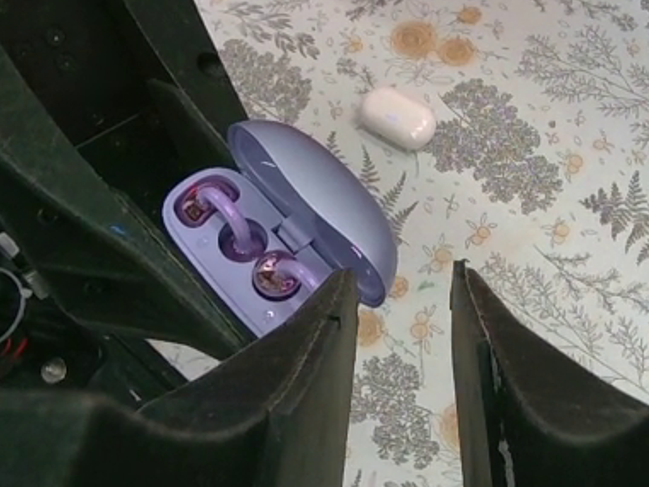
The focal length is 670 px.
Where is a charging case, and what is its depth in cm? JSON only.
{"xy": [315, 213], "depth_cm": 16.9}
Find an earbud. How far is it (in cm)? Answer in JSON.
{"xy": [278, 273], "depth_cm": 17.7}
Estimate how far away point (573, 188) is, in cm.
53.4
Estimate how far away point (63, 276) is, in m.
0.207
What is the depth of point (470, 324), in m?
0.111
